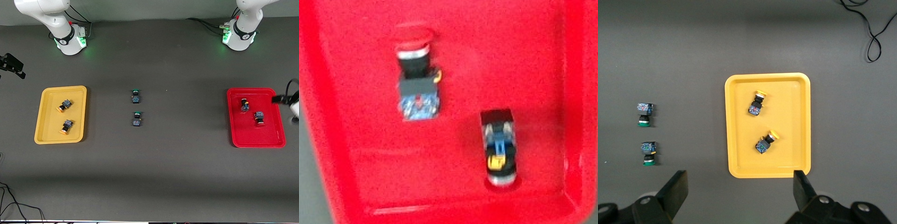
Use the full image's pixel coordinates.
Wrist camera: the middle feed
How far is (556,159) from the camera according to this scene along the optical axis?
1.450 ft

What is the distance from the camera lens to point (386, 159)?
0.443 metres

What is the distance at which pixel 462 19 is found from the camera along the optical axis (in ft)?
1.280

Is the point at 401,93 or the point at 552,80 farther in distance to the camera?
the point at 552,80

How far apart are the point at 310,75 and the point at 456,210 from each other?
20.2 centimetres

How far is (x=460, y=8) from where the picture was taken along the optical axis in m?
0.386

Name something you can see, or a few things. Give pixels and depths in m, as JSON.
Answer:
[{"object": "red tray", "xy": [345, 21], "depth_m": 0.391}]

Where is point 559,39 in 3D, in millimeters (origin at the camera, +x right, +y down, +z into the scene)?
(99, -65, 397)

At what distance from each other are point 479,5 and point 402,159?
0.169 meters

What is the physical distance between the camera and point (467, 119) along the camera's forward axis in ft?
1.398

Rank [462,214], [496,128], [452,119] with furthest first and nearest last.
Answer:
1. [462,214]
2. [452,119]
3. [496,128]

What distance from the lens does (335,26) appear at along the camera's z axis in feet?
1.286

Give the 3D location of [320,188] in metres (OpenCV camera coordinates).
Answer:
(-0.135, 0.080, 0.455)

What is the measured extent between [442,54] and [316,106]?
0.124 metres

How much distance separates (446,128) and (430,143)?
2.2 cm

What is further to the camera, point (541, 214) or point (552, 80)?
point (541, 214)

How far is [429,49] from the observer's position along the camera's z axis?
396mm

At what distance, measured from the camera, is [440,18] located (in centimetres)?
39.0
